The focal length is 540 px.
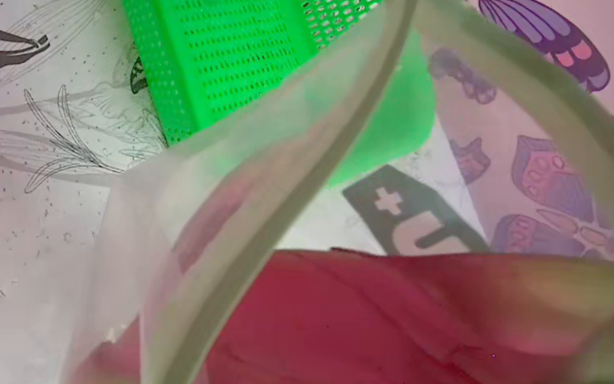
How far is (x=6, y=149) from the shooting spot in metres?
0.336

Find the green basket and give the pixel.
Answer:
(239, 37)

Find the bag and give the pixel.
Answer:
(281,179)

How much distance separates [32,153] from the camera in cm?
34.9

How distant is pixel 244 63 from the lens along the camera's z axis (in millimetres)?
507

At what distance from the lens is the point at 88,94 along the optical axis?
0.389 metres

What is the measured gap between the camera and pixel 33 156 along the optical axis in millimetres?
349

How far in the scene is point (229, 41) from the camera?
1.637 ft

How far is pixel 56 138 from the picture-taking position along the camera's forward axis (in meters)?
0.363

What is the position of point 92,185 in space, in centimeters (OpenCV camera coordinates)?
(-15.9, -0.3, 37.8)

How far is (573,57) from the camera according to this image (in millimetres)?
641
